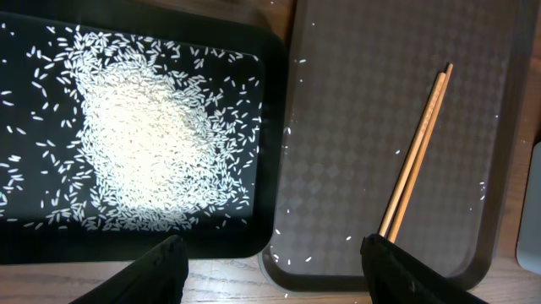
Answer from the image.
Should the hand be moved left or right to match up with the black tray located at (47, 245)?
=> Left.
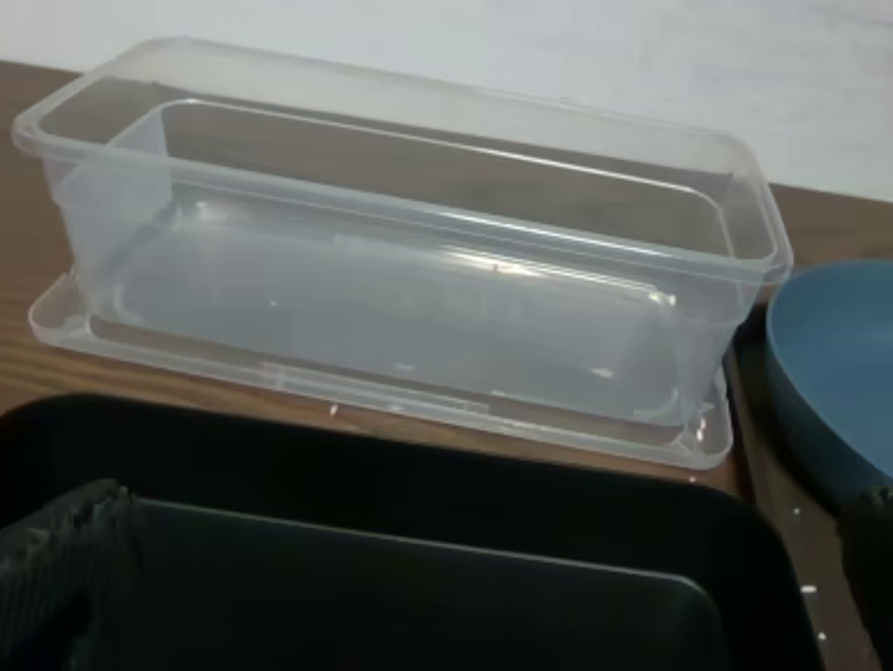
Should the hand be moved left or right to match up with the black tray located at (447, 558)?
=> Left.
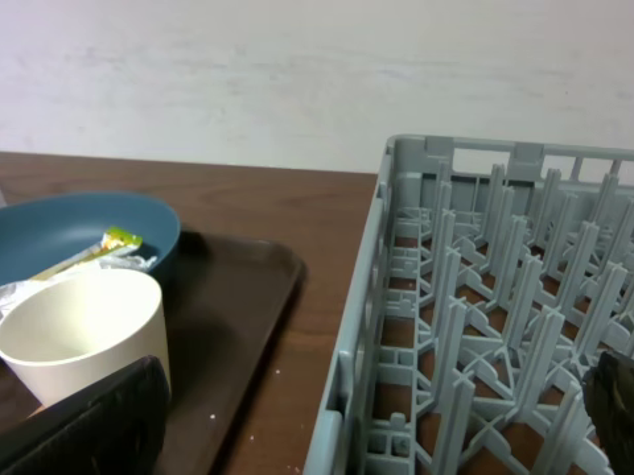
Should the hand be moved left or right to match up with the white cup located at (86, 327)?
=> Left.
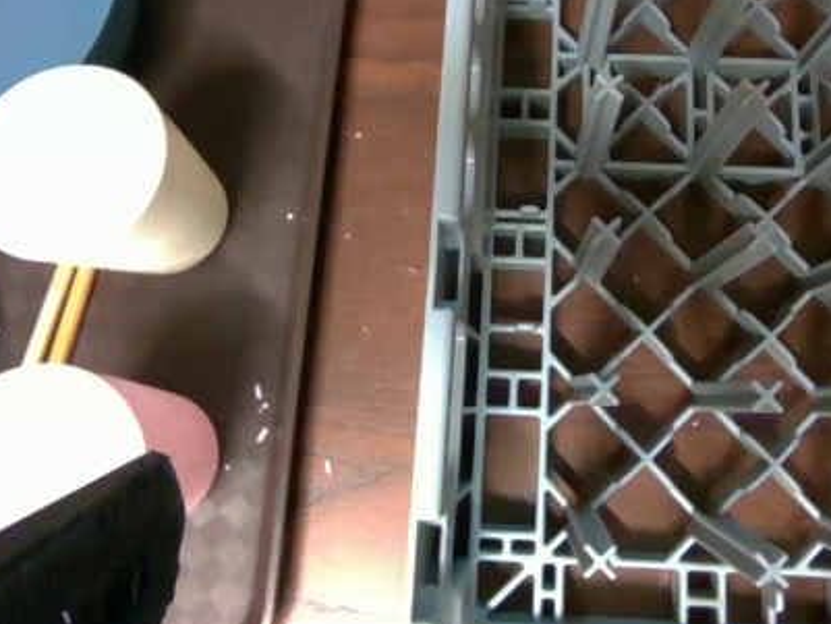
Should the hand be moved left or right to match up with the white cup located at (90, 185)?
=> Left.
